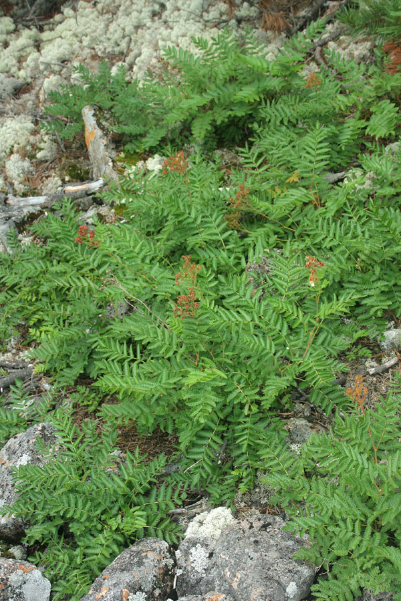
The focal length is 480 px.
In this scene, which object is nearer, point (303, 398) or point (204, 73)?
point (303, 398)

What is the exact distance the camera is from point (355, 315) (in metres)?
3.65

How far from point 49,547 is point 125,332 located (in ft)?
4.90

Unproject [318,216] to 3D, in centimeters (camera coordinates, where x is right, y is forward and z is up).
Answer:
(100, 402, 71)

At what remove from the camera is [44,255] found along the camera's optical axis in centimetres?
500

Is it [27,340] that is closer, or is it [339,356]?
[339,356]

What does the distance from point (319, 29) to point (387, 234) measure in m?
2.77

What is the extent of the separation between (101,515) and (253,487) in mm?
972

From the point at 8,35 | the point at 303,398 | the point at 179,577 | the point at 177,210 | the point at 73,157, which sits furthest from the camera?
the point at 8,35

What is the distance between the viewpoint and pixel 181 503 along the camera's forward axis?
3.02 m

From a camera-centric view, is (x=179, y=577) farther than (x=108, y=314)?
No

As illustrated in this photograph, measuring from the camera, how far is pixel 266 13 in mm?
5988

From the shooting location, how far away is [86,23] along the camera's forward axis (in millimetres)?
7246

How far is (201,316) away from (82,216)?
297 cm

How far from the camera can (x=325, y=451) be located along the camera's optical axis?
2.55m

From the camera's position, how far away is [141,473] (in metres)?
3.04

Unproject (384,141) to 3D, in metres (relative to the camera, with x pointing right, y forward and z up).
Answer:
(1.80, 4.66, 1.55)

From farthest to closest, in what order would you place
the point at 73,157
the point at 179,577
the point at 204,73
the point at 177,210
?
the point at 73,157
the point at 204,73
the point at 177,210
the point at 179,577

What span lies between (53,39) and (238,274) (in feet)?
19.1

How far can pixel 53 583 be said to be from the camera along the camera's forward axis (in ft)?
9.30

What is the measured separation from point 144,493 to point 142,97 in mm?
4620

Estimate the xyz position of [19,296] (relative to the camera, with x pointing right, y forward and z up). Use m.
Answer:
(-1.78, 4.67, 0.04)

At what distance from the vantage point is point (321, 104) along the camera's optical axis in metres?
4.58
